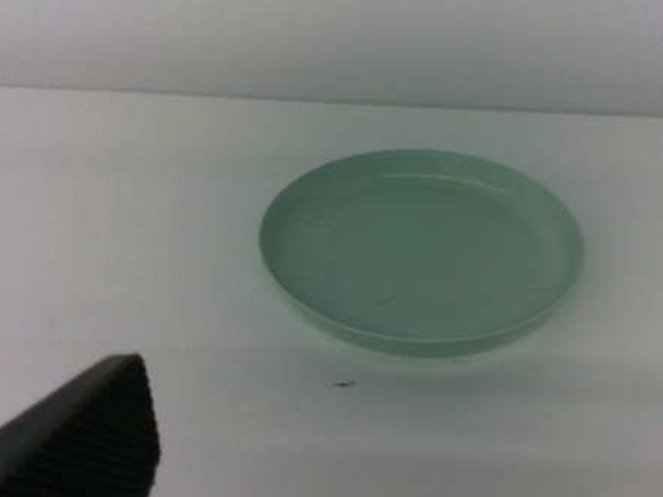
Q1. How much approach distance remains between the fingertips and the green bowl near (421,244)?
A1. 11.4 inches

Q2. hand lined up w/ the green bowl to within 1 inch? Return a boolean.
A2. False

